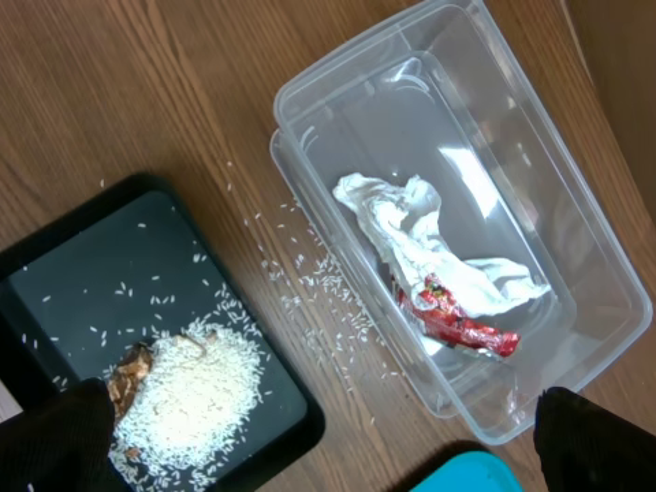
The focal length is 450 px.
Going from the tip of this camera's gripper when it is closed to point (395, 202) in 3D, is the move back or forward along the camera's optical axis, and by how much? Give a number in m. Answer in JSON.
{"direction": "forward", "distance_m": 0.273}

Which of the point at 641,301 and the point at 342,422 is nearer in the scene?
the point at 641,301

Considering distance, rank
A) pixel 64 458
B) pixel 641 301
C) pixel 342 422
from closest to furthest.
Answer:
1. pixel 64 458
2. pixel 641 301
3. pixel 342 422

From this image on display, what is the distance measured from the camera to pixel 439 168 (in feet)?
1.443

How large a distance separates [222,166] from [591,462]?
1.217 ft

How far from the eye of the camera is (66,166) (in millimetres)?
377

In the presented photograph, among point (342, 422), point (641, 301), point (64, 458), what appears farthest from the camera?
point (342, 422)

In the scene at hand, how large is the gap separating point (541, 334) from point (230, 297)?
319mm

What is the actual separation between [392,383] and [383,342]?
42mm

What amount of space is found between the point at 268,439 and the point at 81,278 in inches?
8.61

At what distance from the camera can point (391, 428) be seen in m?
0.430

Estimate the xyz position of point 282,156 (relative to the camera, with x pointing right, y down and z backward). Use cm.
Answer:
(-4.2, -8.3, -41.0)

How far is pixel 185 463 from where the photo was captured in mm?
390

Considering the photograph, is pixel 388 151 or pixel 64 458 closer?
pixel 64 458

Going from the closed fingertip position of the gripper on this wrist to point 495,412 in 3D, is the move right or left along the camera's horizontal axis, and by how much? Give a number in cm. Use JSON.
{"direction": "right", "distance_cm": 13.9}

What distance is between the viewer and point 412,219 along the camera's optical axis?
37.6cm

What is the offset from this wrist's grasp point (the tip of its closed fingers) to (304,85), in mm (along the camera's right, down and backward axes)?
(-16, -146, -214)

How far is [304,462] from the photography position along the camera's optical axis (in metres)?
0.414

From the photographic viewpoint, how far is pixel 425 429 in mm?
437

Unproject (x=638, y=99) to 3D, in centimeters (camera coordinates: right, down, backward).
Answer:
(31.9, -15.1, -45.1)

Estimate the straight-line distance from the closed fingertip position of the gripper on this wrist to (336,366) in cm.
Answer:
33.5

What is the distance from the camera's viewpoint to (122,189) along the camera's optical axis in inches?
14.58

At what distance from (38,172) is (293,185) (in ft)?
0.709

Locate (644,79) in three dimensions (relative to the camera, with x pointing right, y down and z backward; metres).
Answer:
(0.315, -0.165, -0.438)

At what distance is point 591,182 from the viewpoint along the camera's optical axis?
478 mm

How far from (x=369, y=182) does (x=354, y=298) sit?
4.34 inches

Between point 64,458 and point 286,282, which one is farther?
point 286,282
